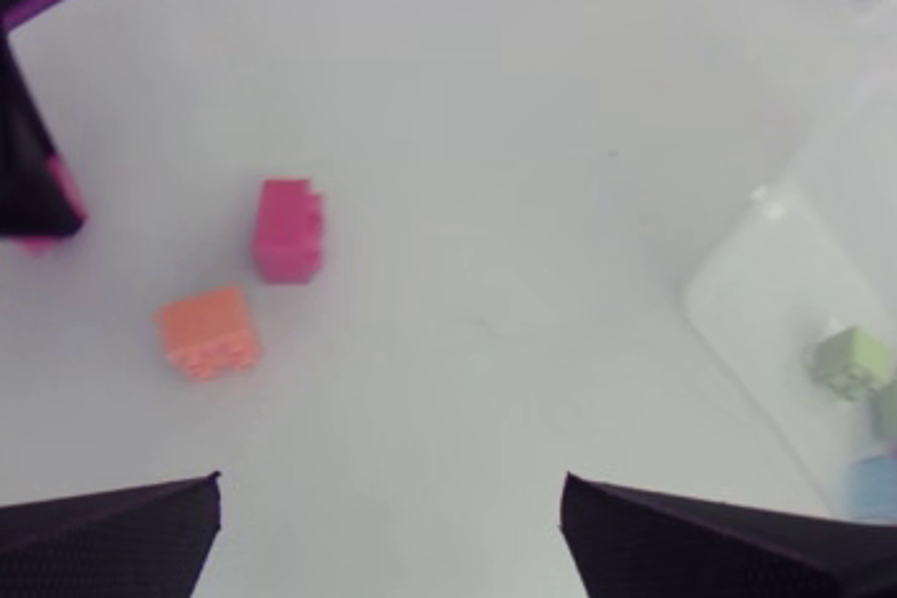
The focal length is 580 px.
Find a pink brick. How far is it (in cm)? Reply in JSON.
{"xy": [287, 236], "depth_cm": 20.8}
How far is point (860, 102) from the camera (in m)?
0.315
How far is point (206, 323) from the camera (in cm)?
19.6
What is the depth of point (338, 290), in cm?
23.6
